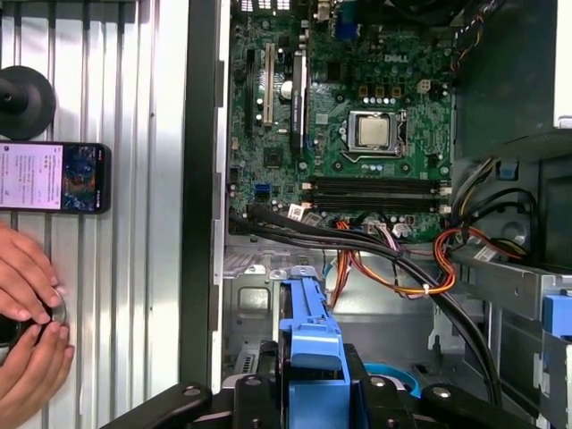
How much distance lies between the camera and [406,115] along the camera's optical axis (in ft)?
1.266

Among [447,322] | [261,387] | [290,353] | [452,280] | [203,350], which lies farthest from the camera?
[447,322]

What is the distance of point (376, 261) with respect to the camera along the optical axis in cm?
40.8

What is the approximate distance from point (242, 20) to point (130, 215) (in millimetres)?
253

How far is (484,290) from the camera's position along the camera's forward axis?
1.036 feet

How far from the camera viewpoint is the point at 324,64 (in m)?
0.387

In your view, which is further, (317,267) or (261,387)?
(317,267)

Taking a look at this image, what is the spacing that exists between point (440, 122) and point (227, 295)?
30.6cm

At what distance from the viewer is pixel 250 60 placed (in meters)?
0.382

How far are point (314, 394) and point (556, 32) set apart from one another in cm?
29.6

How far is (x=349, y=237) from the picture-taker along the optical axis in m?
0.327

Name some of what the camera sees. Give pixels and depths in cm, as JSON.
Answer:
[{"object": "phone", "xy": [54, 176], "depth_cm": 39.1}]

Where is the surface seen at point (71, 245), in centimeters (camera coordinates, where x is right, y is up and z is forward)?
(-25.0, -3.1, 40.7)

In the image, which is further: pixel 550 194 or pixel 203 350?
pixel 550 194

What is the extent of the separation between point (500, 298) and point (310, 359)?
0.243 meters

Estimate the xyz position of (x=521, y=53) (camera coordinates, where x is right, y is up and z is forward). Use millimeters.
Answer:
(192, 136, 286)

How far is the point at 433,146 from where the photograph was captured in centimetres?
38.9

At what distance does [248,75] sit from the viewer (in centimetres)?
38.3
